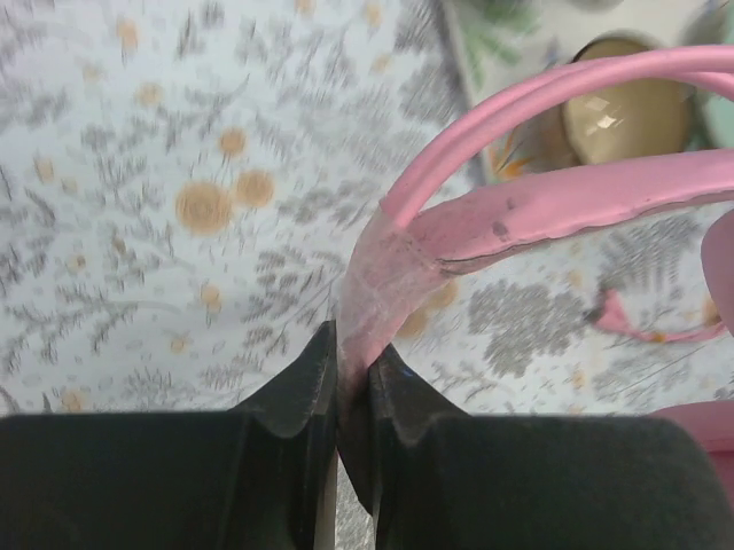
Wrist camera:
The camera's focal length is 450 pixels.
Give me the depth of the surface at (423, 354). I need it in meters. 0.38
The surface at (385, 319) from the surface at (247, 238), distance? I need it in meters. 0.26
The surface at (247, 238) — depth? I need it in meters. 0.35
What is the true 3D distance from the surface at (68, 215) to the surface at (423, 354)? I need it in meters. 0.29
